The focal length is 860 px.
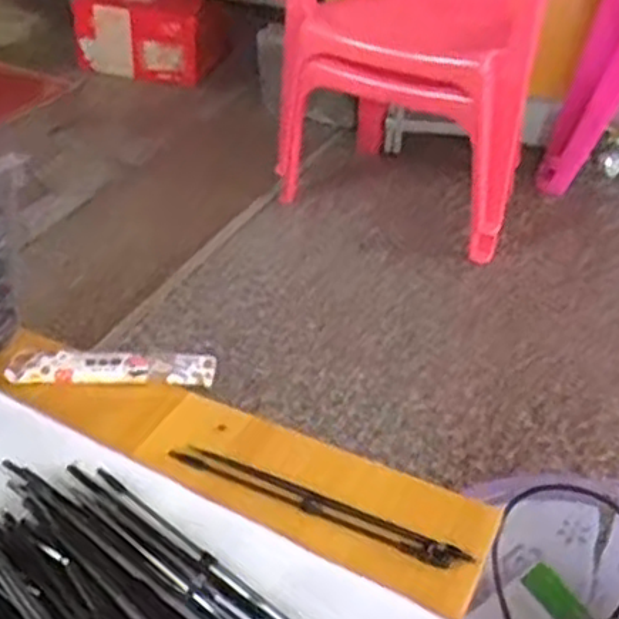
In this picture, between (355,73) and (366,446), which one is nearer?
(366,446)

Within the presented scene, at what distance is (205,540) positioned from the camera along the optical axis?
1.496 ft

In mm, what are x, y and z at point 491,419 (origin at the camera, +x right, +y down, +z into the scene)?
(276, 166, 1303)

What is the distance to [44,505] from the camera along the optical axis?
0.46 m

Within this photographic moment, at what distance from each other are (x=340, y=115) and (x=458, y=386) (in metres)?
0.99

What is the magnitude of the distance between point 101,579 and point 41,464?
0.10 m

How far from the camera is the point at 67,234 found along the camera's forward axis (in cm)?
166.1

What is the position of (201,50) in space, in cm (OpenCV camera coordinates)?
(-28.6, -68.5, 227.4)

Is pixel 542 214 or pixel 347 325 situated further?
pixel 542 214

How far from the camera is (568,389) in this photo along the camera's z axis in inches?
53.07

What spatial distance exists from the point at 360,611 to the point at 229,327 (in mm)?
1064

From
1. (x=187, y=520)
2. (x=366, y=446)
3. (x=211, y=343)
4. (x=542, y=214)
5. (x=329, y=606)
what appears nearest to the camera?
(x=329, y=606)

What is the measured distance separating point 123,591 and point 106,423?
0.479 feet

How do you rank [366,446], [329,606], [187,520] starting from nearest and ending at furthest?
1. [329,606]
2. [187,520]
3. [366,446]

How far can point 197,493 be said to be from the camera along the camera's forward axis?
19.22 inches

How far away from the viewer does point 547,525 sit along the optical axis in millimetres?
769

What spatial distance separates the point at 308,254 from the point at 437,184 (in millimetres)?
459

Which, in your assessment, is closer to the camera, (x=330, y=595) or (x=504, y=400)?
(x=330, y=595)

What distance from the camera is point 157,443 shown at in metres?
0.53

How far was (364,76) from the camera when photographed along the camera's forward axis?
155.4 centimetres

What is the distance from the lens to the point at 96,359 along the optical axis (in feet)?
1.89

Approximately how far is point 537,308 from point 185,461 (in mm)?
1130

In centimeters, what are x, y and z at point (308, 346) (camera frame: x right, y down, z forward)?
(-0.2, 6.1, 142.0)
